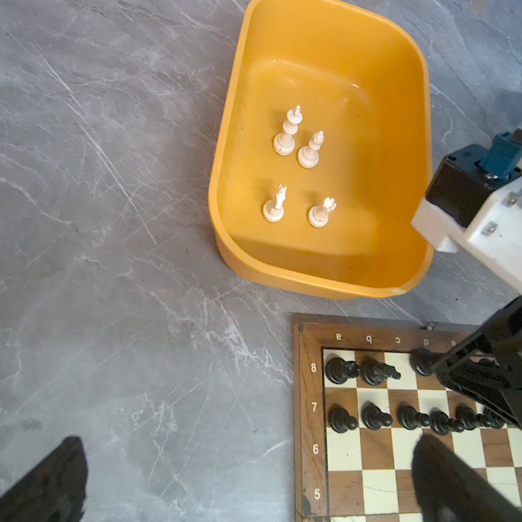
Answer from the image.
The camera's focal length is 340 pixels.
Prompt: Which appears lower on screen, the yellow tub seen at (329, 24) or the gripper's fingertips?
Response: The gripper's fingertips.

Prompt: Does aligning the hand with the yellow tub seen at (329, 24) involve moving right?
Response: Yes.

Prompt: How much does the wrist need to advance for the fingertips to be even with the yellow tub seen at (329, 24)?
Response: Approx. 30.6 cm.

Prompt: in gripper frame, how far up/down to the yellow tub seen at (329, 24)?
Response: 13.0 cm up.

